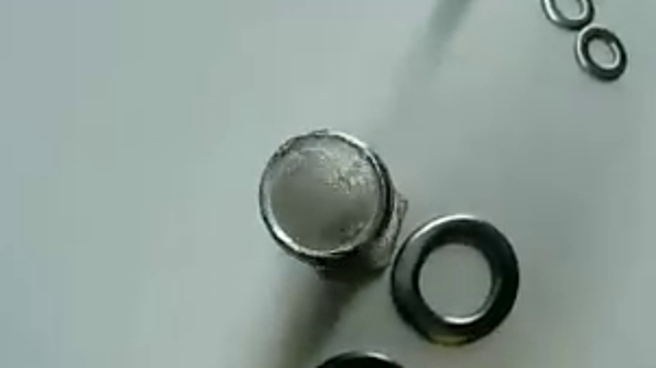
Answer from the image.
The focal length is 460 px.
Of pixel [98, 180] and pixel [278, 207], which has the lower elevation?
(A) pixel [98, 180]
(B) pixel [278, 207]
A
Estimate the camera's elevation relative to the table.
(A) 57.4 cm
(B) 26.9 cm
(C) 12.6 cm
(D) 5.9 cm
C
